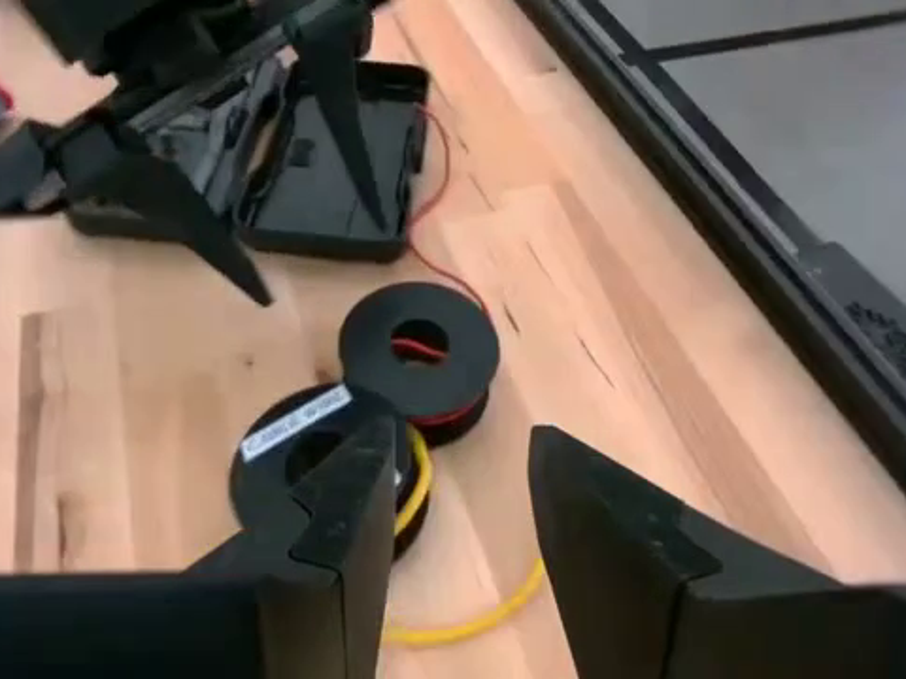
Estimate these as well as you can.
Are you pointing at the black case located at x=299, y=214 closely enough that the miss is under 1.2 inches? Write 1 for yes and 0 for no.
0
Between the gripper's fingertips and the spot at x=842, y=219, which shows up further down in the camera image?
the gripper's fingertips
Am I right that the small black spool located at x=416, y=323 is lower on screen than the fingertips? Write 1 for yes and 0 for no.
0
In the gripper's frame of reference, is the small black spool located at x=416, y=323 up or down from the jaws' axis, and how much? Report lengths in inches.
down 1.2 inches
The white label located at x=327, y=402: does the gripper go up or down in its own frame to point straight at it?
down
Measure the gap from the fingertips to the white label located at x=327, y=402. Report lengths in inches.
roughly 5.2 inches
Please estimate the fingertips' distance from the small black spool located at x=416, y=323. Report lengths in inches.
roughly 6.2 inches
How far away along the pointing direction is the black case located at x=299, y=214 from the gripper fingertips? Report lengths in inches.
roughly 9.6 inches
